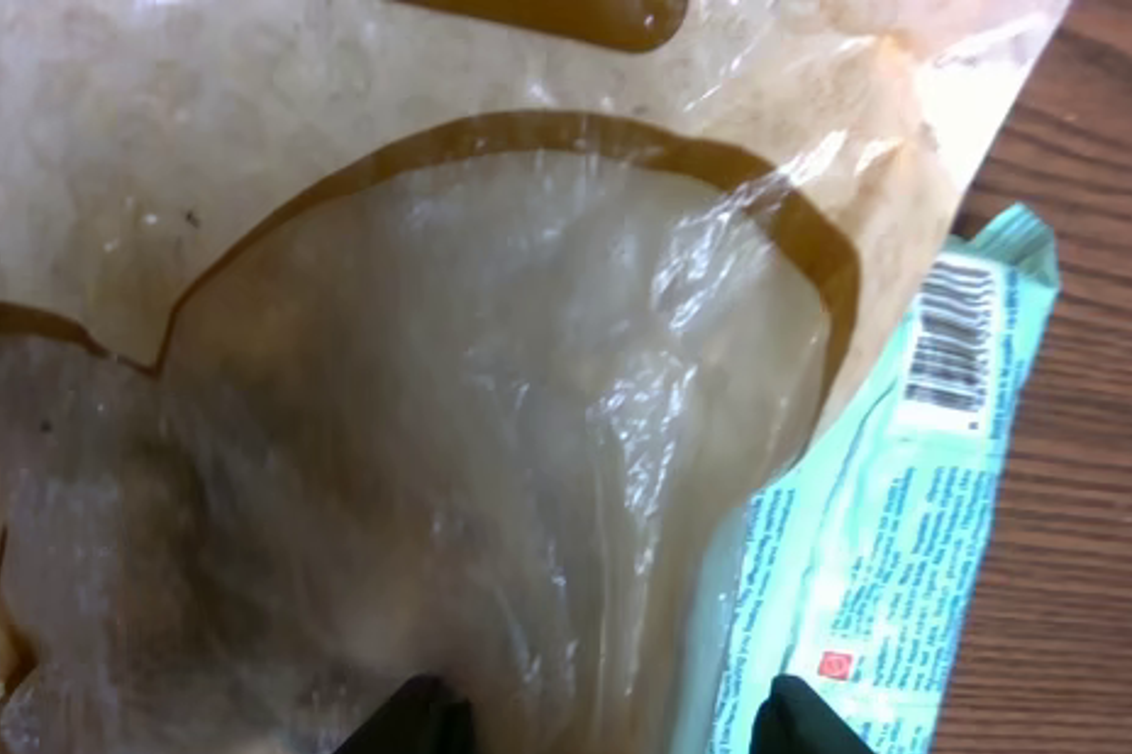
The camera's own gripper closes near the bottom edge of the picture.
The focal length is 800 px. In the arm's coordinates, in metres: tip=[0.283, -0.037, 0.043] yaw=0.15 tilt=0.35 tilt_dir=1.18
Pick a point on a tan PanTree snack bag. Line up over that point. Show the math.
Tan PanTree snack bag: pixel (435, 272)
Spot straight below the gripper: (576, 713)
Error right in the image ≈ -0.016 m
Error up in the image ≈ 0.054 m
Image right, in the arm's axes = (cos(yaw), sin(yaw)) = (cos(0.15), sin(0.15)) = (0.989, 0.149)
Image up, in the arm's axes = (-sin(yaw), cos(yaw)) = (-0.149, 0.989)
Move = error right × image right + error up × image up = -0.016 × (0.989, 0.149) + 0.054 × (-0.149, 0.989) = (-0.024, 0.051) m
Goal = tip + move = (0.283, -0.037) + (-0.024, 0.051) = (0.259, 0.014) m
Length of the move = √((-0.024)² + 0.051²) = 0.056 m
Already lined up (within 0.02 m)? 0.056 ≥ 0.02, so no
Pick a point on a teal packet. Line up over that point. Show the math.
Teal packet: pixel (869, 525)
Spot straight below the gripper: (576, 713)
Error right in the image ≈ 0.053 m
Error up in the image ≈ 0.014 m
Image right, in the arm's axes = (cos(yaw), sin(yaw)) = (cos(0.15), sin(0.15)) = (0.989, 0.149)
Image up, in the arm's axes = (-sin(yaw), cos(yaw)) = (-0.149, 0.989)
Move = error right × image right + error up × image up = 0.053 × (0.989, 0.149) + 0.014 × (-0.149, 0.989) = (0.050, 0.022) m
Goal = tip + move = (0.283, -0.037) + (0.050, 0.022) = (0.333, -0.015) m
Length of the move = √(0.050² + 0.022²) = 0.055 m
Already lined up (within 0.02 m)? 0.055 ≥ 0.02, so no
